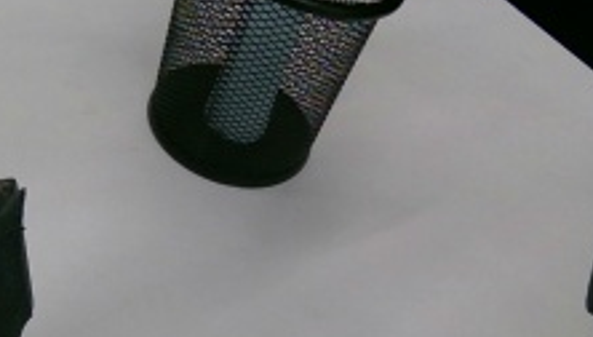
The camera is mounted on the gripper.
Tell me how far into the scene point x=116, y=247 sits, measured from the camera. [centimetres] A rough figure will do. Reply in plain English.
Point x=116, y=247 appears at a camera distance of 22 cm.
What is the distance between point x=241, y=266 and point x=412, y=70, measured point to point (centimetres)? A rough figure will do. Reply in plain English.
Point x=241, y=266 and point x=412, y=70 are 22 cm apart.
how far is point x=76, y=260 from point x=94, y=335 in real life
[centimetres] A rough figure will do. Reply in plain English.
The actual distance between point x=94, y=335 and point x=76, y=260 is close to 3 cm.
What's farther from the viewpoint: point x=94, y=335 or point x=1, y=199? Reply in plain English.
Of point x=94, y=335 and point x=1, y=199, the one with the larger depth is point x=94, y=335.
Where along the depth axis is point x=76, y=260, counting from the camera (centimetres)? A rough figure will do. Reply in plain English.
In camera coordinates, point x=76, y=260 has a depth of 21 cm.
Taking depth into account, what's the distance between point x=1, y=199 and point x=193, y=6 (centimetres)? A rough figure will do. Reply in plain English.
Point x=193, y=6 lies at a distance from point x=1, y=199 of about 16 cm.
